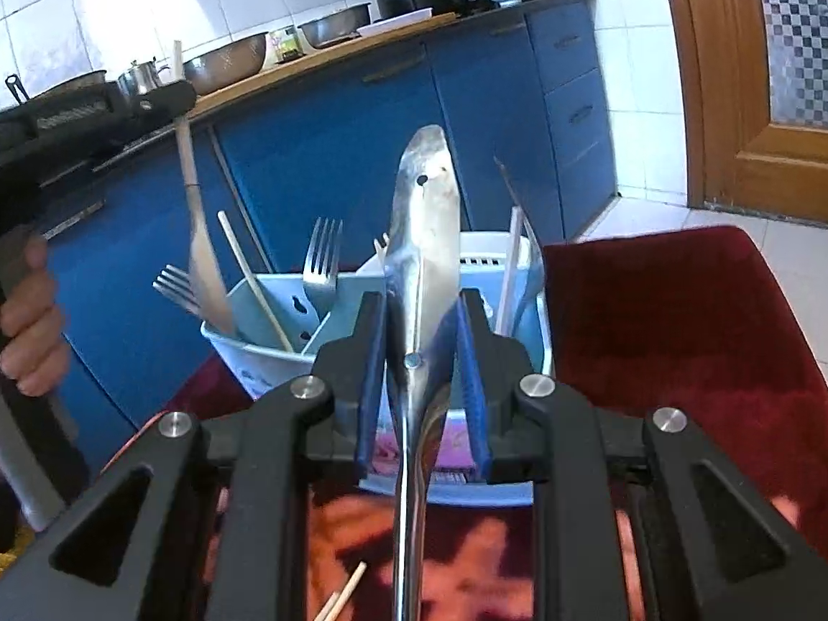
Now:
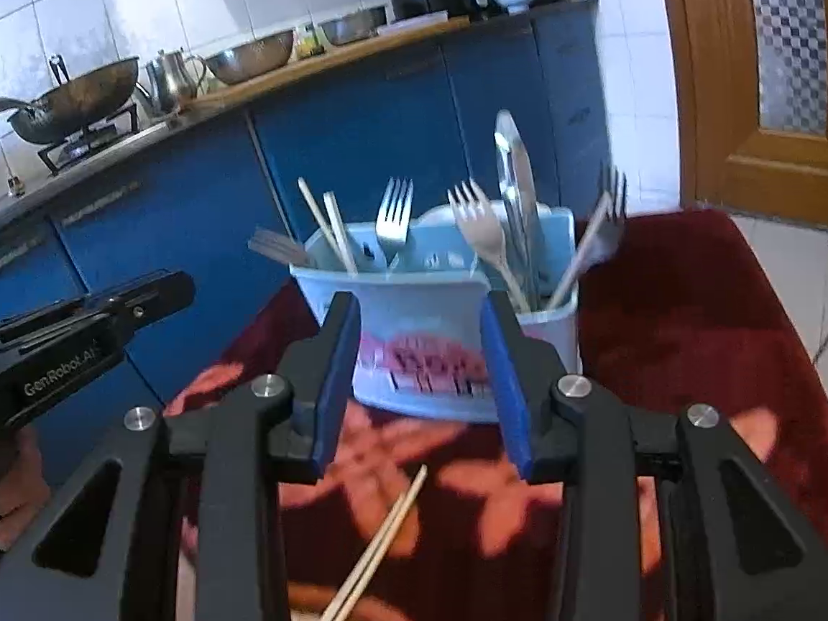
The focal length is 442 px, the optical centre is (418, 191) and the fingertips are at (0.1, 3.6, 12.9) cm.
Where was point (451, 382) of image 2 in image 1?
[394, 466]
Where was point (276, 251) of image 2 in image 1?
[191, 304]
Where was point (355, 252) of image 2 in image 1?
[277, 309]
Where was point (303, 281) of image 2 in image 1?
[217, 344]
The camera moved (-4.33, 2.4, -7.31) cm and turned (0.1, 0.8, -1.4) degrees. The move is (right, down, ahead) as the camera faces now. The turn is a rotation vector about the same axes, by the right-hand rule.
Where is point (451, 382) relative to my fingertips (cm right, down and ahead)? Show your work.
In image 1: (394, 466)
Lens distortion: too large to triangulate
Estimated depth ≈ 29.4 cm
Right of the camera ≈ 2.4 cm
Down from the camera ≈ 13.6 cm
From the fingertips = (right, down, depth) − fingertips = (2.4, 13.6, 29.4) − (0.1, 3.6, 12.9) = (2.3, 10.0, 16.5) cm
Would the fingertips close on that exact spot? no
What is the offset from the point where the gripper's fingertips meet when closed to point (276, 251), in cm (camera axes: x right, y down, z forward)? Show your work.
In image 1: (191, 304)
Lens distortion: too large to triangulate
Estimated depth ≈ 30.4 cm
Right of the camera ≈ -10.2 cm
Down from the camera ≈ 4.3 cm
From the fingertips = (right, down, depth) − fingertips = (-10.2, 4.3, 30.4) − (0.1, 3.6, 12.9) = (-10.3, 0.7, 17.5) cm
Would the fingertips close on that exact spot? no
